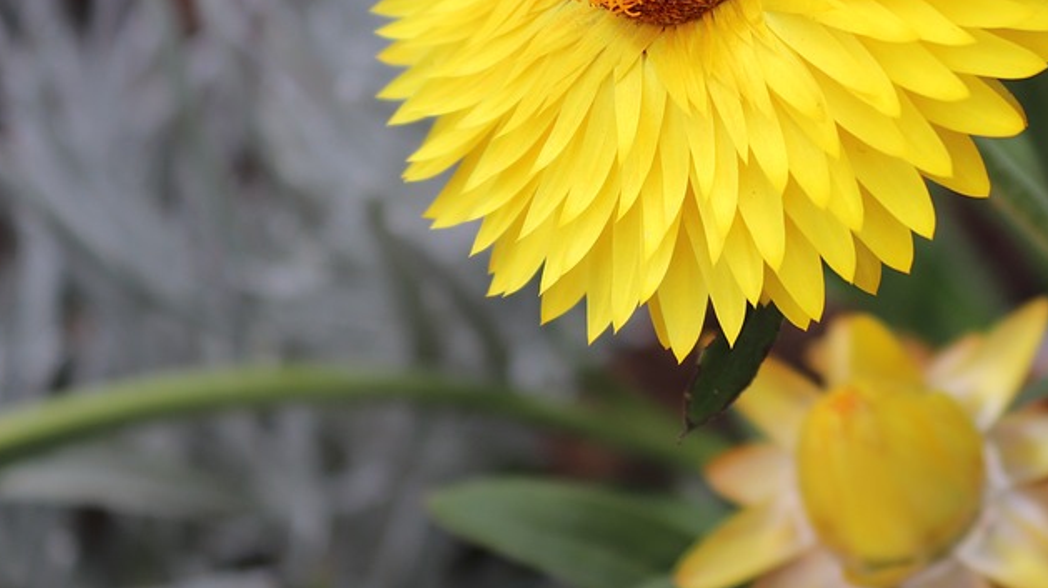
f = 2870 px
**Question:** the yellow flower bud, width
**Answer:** 15 mm

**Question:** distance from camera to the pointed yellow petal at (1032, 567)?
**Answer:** 230 mm

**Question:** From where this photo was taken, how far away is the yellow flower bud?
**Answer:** 227 mm

